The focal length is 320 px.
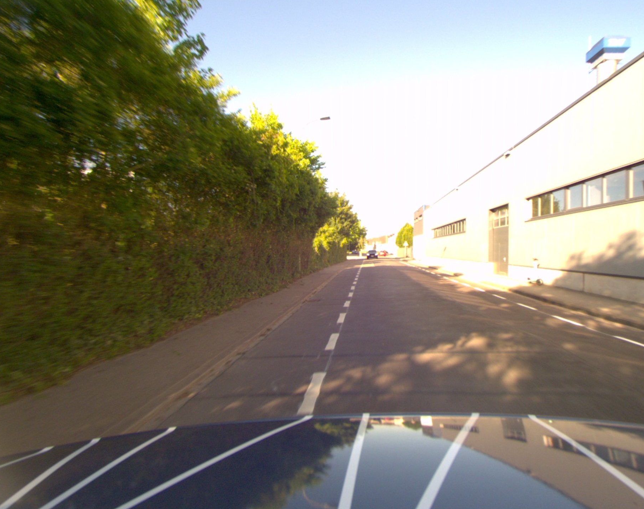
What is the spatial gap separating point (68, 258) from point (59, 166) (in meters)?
1.33

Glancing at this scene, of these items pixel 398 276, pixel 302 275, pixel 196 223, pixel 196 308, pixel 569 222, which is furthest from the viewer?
pixel 302 275

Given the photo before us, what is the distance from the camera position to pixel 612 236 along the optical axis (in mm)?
9302

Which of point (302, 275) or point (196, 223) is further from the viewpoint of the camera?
point (302, 275)

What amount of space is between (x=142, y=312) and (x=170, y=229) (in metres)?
1.51

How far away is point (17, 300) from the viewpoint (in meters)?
3.87

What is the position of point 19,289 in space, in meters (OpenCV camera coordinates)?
(-3.17, 0.37, 3.95)

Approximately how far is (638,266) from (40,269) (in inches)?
515

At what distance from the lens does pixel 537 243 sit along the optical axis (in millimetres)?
13981

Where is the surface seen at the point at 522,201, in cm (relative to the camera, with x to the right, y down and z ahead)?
(1044, -274, 1545)

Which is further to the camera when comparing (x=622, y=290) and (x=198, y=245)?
(x=622, y=290)

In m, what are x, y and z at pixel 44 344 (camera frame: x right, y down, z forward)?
(-3.17, 1.04, 4.28)

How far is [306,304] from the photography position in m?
10.8

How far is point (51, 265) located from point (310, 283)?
12014 mm

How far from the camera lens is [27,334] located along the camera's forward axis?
404cm

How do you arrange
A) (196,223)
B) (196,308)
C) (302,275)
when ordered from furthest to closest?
(302,275)
(196,308)
(196,223)

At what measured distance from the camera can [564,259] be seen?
11.9 meters

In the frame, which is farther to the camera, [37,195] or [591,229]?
[591,229]

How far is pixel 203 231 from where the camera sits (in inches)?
279

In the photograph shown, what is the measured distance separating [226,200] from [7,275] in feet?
13.9

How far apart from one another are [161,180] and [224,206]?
2.79m

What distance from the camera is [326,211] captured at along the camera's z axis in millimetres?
14990

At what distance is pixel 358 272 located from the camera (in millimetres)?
22470
